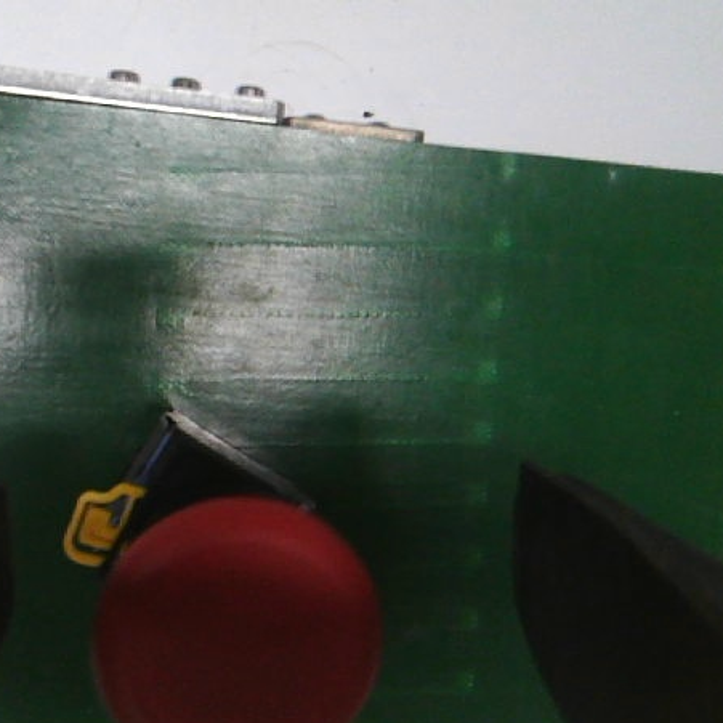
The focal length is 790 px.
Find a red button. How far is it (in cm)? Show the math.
Location: (239, 627)
Edge pixels: (95, 632), (380, 632)
Apparent span = 380 - 95 = 285 px
Actual span ≈ 4.6 cm
Depth = focal length * actual span / apparent span = 790 * 4.6 / 285 = 12.8 cm
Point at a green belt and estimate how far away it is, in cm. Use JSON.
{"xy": [306, 289], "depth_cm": 17.6}
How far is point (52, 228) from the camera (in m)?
0.166
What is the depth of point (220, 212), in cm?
17.2
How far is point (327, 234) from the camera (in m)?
0.176
